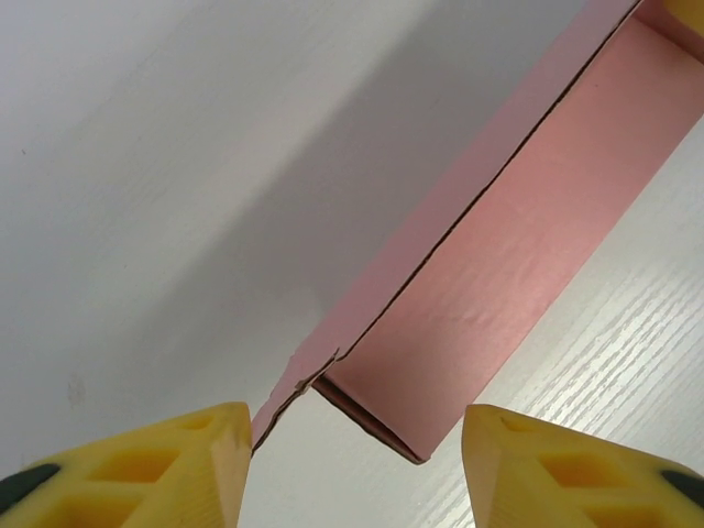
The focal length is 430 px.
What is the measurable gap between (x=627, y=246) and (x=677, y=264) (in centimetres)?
2.5

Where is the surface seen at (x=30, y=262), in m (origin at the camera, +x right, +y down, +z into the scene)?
(-0.185, -0.001, 0.248)

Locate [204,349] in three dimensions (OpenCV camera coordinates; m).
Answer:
(-0.078, 0.046, 0.233)

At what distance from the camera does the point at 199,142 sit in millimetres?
247

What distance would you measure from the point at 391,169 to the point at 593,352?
0.14 metres

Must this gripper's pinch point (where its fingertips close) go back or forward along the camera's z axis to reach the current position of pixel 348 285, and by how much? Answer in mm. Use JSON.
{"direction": "forward", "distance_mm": 137}

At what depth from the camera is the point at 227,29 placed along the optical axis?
0.832 feet

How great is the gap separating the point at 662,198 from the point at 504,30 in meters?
0.12

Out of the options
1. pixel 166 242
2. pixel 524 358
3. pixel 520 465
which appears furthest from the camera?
pixel 166 242

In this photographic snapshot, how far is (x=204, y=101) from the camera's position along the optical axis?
0.25m

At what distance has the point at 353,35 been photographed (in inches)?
9.69

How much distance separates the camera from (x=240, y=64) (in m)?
0.25

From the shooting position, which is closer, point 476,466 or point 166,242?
point 476,466

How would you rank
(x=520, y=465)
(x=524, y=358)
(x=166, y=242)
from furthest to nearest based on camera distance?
(x=166, y=242)
(x=524, y=358)
(x=520, y=465)

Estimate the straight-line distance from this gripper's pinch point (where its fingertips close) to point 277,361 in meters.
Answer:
0.14

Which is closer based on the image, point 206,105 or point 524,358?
point 524,358

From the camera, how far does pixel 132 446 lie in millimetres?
72

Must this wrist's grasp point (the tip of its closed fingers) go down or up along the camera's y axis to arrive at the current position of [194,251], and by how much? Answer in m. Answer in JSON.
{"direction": "up", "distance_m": 0.042}

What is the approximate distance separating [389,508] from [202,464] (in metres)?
0.18

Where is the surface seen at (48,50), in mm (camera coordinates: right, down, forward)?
(-184, -131, 263)

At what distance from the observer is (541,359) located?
21.7 cm

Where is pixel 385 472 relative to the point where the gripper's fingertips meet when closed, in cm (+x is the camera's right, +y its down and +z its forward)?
(1.7, 7.1, 12.5)

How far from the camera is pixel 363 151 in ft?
0.78

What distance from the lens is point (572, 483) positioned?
0.07 meters

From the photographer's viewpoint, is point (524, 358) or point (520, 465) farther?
point (524, 358)

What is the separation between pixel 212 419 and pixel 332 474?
16.0 cm

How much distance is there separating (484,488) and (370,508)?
0.16 meters
